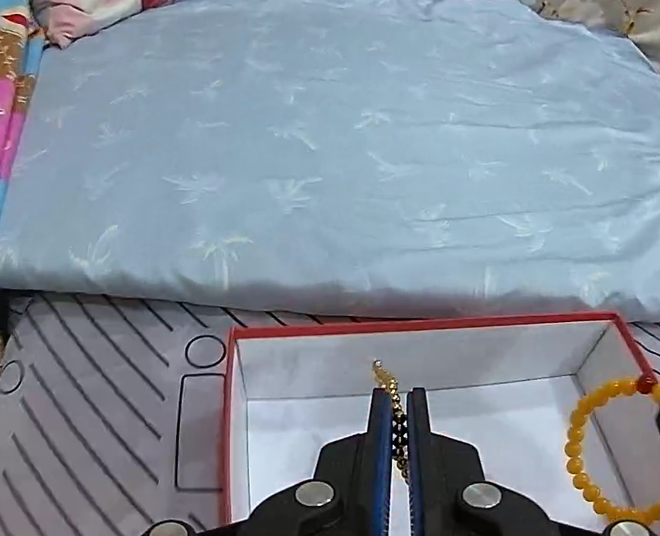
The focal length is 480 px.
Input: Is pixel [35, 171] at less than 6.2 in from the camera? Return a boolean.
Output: False
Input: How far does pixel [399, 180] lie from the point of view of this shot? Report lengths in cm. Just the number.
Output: 38.6
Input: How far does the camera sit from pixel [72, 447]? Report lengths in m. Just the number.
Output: 0.235
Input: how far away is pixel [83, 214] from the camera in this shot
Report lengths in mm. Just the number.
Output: 324
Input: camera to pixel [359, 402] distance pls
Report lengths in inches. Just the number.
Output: 10.8
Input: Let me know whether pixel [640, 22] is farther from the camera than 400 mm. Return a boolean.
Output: True
